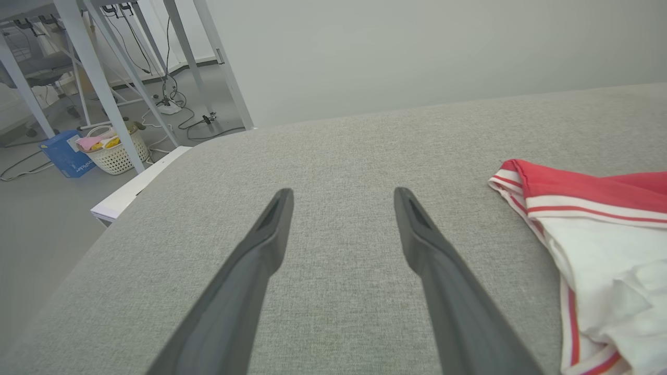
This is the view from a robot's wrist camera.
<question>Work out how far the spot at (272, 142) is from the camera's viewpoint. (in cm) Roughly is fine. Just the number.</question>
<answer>38</answer>
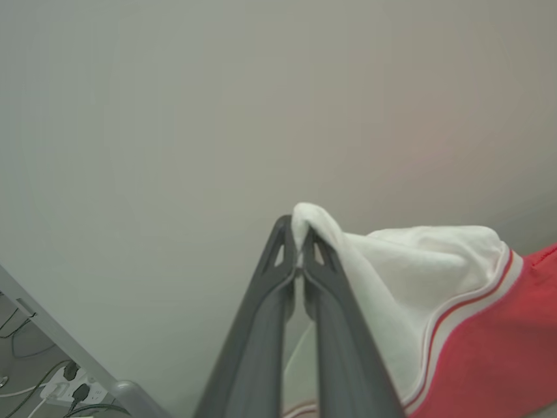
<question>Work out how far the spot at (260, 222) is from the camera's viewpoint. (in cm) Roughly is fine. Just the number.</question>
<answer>41</answer>
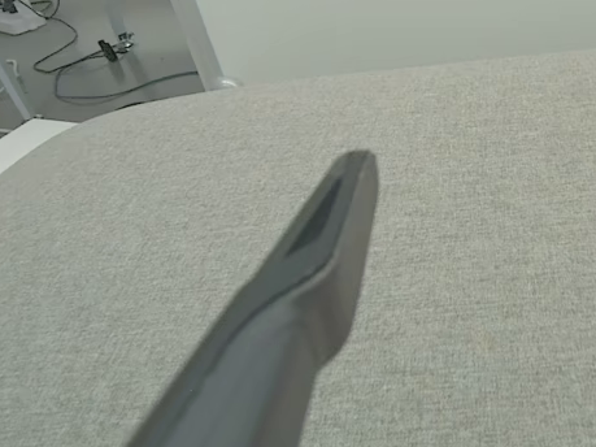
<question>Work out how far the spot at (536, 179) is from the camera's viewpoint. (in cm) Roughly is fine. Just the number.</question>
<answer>30</answer>
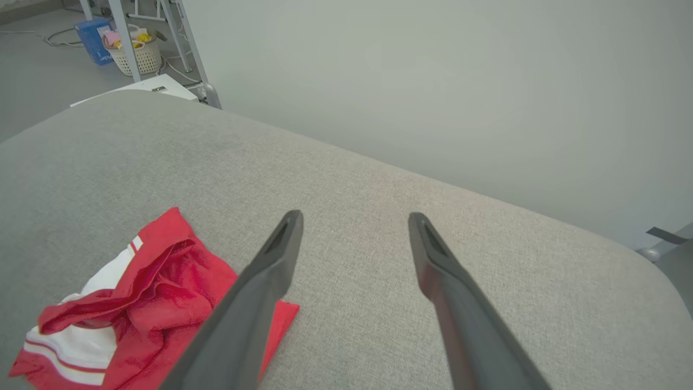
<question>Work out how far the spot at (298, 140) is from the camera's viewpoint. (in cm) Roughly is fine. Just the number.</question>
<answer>47</answer>
